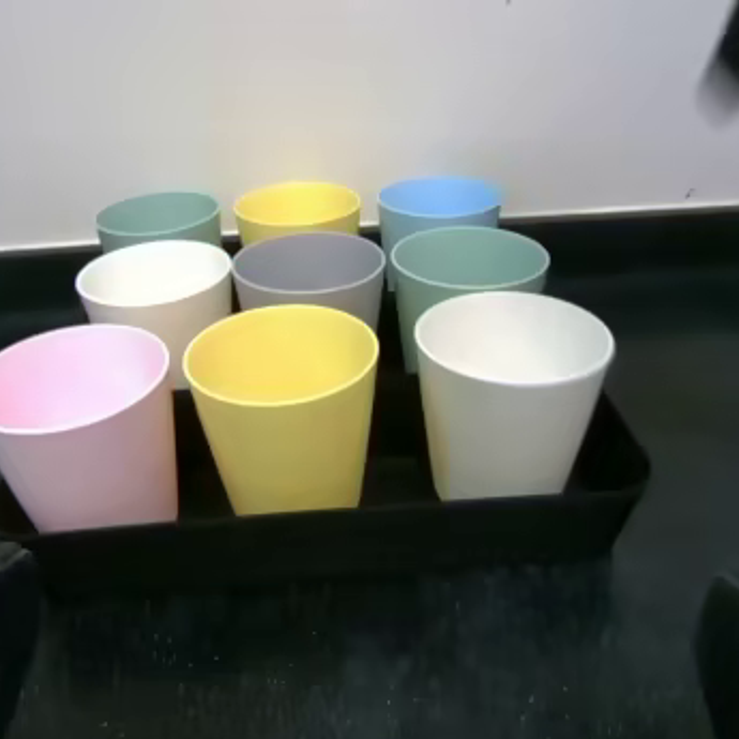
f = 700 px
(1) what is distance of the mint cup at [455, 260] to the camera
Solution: ~0.365 m
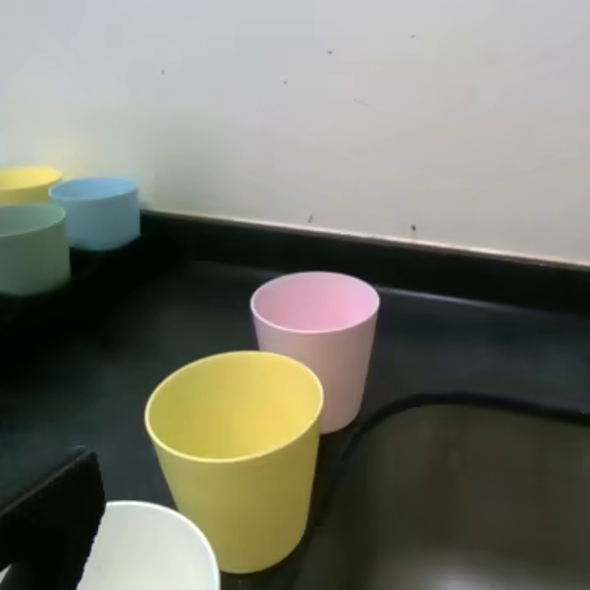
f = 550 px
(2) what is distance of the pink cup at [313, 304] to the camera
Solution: ~0.362 m
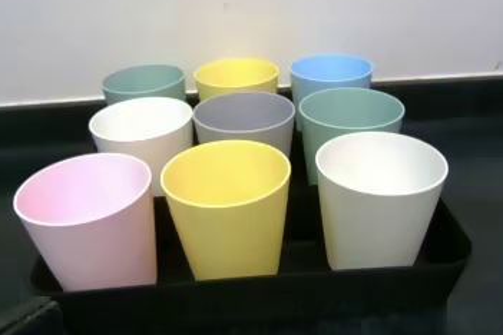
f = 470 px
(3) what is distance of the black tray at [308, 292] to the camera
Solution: ~0.266 m
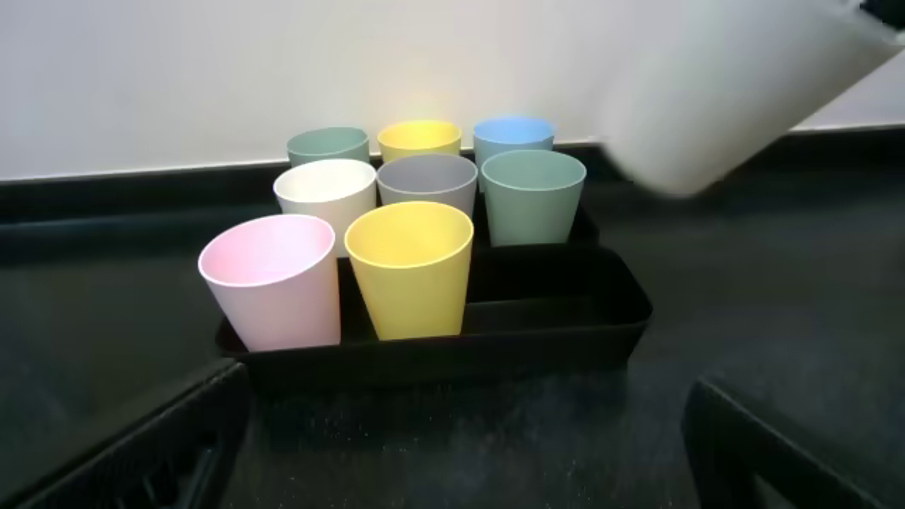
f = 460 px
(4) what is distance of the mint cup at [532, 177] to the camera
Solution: ~0.366 m
